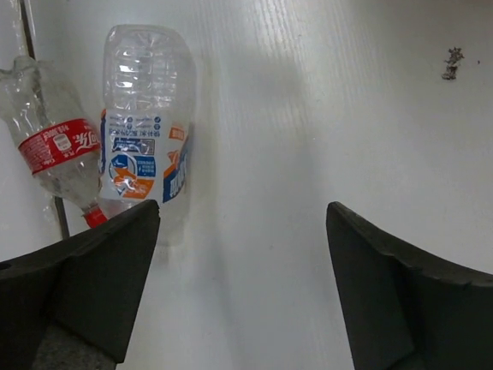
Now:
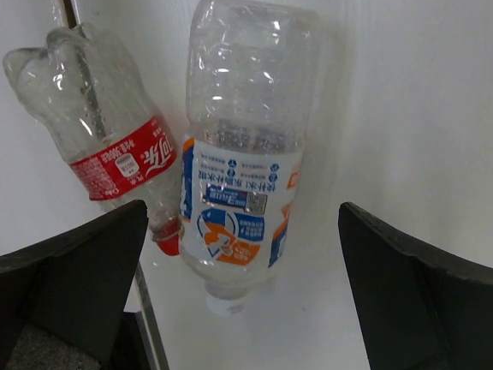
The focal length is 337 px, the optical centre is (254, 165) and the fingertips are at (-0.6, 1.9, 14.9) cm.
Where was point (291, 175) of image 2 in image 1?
[171, 128]
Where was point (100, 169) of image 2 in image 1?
[41, 143]
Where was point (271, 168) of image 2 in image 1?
[155, 119]
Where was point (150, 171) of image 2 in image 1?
[79, 149]
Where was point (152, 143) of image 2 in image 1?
[83, 131]
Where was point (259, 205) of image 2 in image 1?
[150, 147]
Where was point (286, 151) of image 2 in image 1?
[165, 109]
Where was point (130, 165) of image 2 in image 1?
[64, 142]
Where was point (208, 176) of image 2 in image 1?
[115, 131]
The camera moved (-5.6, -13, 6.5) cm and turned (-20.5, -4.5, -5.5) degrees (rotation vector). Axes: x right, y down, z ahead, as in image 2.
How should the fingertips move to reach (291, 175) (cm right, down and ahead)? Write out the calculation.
Same point in image 1: (171, 128)
Lens distortion: small
Corrected for the turn = (171, 128) rotated by (20.5, 4.5, 5.5) degrees = (201, -11)
Parallax in y = -11 − 175 = -186 px
Pixels from centre = -11 − 165 = -176 px
Depth = (focal length × move down − pixels from centre × move ahead) / parallax = (337 × (-13) − (-176) × 6.5) / (-186) = (-4381 − (-1144)) / (-186) = -3237 / (-186) = 17.4 cm
Right of the camera = (x − centre x) × depth / focal length = (291 − 254) × 17.4 / 337 = 1.9 cm
Down from the camera = (y − centre y) × depth / focal length = (175 − 165) × 17.4 / 337 = 0.5 cm
From the fingertips = (right, down, depth) − fingertips = (1.9, 0.5, 17.4) − (-0.6, 1.9, 14.9) = (2.5, -1.4, 2.5) cm
Between the fingers? no
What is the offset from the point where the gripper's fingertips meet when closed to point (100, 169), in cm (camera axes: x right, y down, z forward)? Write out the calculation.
Same point in image 1: (41, 143)
Lens distortion: small
Corrected for the turn = (41, 143) rotated by (20.5, 4.5, 5.5) degrees = (66, -4)
Parallax in y = -4 − 169 = -173 px
Pixels from centre = -4 − 165 = -169 px
Depth = (focal length × move down − pixels from centre × move ahead) / parallax = (337 × (-13) − (-169) × 6.5) / (-173) = (-4381 − (-1098.5)) / (-173) = -3282.5 / (-173) = 19.0 cm
Right of the camera = (x − centre x) × depth / focal length = (100 − 254) × 19.0 / 337 = -8.7 cm
Down from the camera = (y − centre y) × depth / focal length = (169 − 165) × 19.0 / 337 = 0.2 cm
From the fingertips = (right, down, depth) − fingertips = (-8.7, 0.2, 19.0) − (-0.6, 1.9, 14.9) = (-8.1, -1.7, 4.1) cm
Between the fingers? no
